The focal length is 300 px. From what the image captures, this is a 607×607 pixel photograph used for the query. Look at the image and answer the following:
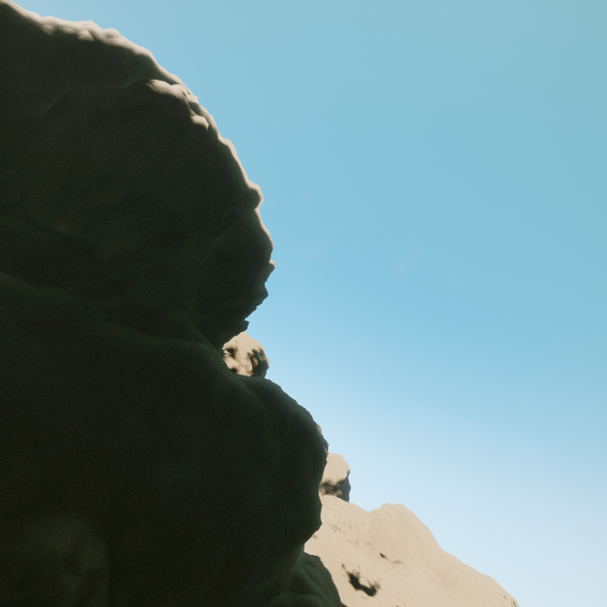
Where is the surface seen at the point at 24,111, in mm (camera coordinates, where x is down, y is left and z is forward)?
(-13180, 19168, 20828)

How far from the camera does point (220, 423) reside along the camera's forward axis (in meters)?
23.6

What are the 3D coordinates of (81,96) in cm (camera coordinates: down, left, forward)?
(-1439, 1545, 2108)

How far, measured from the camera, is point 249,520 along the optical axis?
19391 millimetres

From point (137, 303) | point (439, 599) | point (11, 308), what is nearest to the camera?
point (11, 308)

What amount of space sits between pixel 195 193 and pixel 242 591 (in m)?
29.8

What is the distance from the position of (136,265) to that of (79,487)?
53.6 feet

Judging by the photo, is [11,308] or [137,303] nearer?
[11,308]

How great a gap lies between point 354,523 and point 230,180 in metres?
75.7

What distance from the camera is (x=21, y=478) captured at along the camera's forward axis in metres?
14.1

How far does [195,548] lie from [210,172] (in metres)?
28.5

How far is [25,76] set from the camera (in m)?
20.8

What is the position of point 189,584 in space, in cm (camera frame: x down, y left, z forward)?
(1498, 609, 1617)

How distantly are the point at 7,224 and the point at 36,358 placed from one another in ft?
33.9

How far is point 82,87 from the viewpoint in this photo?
69.2 ft

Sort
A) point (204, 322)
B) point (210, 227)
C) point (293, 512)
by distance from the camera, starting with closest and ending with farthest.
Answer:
point (293, 512), point (210, 227), point (204, 322)

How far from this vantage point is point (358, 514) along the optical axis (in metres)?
73.9

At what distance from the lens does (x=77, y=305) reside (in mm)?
21078

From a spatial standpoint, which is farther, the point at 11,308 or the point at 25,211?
the point at 25,211

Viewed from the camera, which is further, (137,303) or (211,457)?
(137,303)

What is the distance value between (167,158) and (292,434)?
2560cm

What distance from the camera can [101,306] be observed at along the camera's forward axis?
24.2 metres

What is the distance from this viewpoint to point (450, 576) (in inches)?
2295
